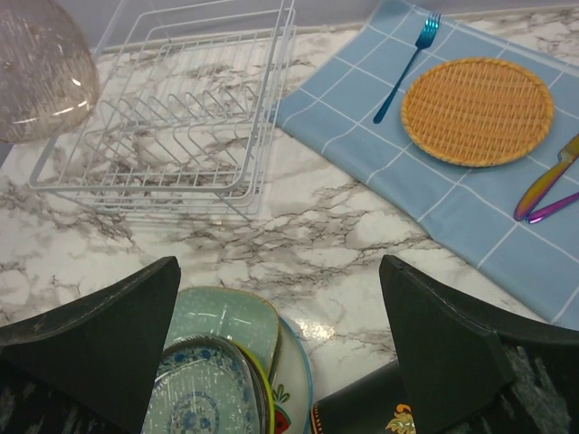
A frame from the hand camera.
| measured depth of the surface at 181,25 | 69 cm |
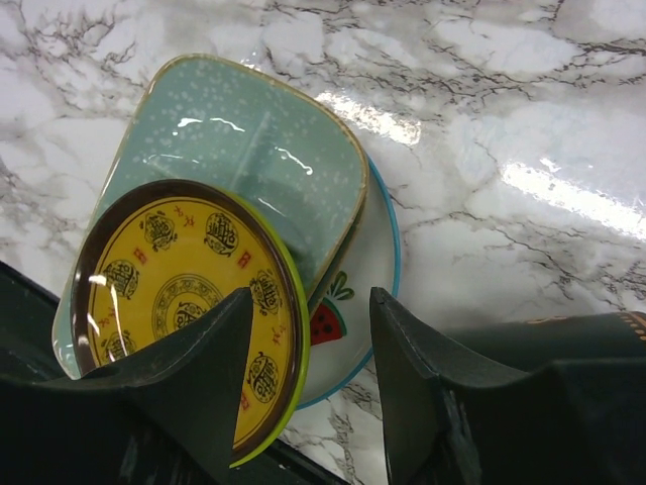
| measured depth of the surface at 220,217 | 20 cm |
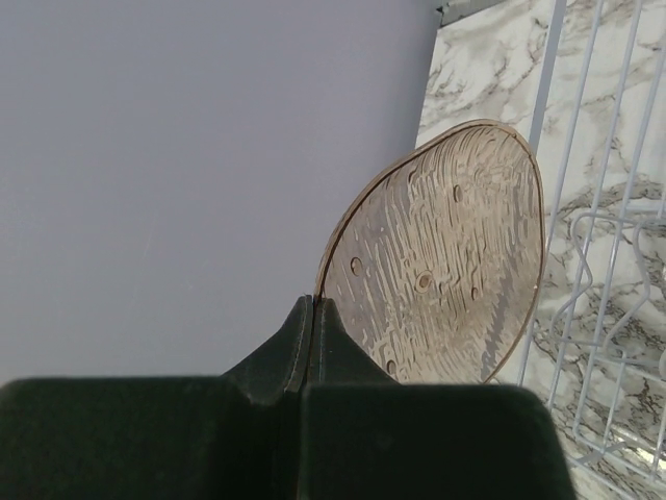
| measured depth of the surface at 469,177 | 18 cm |
